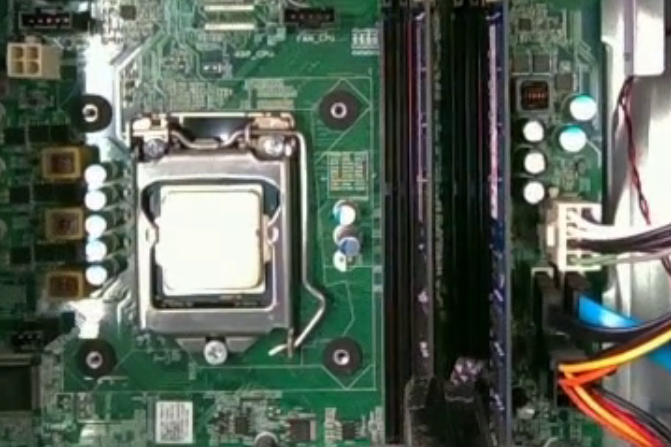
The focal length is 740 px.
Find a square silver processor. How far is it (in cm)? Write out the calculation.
Position in the image: (210, 223)
Opposite edges: (209, 186), (209, 294)
Size in pixels = 294 − 186 = 108 px
Actual size ≈ 3.2 cm
Distance from the camera = focal length × actual size ÷ size in pixels = 740 × 3.2 ÷ 108 = 21.9 cm
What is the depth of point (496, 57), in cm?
20.5
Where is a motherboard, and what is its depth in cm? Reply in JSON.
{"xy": [152, 212], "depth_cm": 21.9}
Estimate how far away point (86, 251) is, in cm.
21.7
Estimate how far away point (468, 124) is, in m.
0.217
